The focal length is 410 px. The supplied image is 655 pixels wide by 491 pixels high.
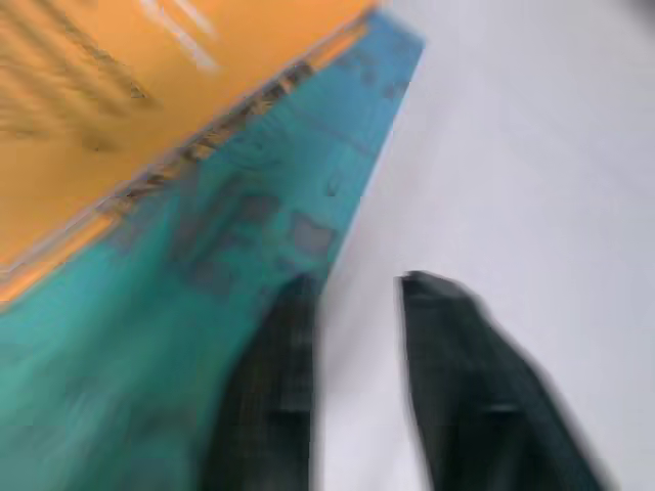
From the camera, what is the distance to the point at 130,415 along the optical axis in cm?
9.2

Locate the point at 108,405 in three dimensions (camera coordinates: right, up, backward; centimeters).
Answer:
(-4.8, -3.7, -9.1)

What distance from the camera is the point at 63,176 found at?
0.096 m

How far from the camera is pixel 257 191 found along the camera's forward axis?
5.01 inches

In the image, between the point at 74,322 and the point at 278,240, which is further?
the point at 278,240

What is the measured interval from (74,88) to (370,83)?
4.13 inches

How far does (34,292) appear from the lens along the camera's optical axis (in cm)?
9.0

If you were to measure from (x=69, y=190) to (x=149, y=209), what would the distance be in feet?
0.062

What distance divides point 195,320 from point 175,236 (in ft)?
0.075

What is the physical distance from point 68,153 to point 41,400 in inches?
2.24

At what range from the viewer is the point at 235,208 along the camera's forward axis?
121 mm

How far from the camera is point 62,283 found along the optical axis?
93 mm

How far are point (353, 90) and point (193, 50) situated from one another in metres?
0.061

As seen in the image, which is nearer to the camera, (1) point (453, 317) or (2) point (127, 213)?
(1) point (453, 317)

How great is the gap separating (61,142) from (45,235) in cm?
2.3

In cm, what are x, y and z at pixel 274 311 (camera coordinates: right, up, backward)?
(-0.9, -1.3, -7.8)

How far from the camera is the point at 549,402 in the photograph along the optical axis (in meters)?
0.062

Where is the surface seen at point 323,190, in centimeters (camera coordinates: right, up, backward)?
(0.1, 1.9, -14.1)

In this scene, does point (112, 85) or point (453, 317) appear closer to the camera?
point (453, 317)

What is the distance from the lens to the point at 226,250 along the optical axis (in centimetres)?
11.5

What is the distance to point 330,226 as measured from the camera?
0.139 metres
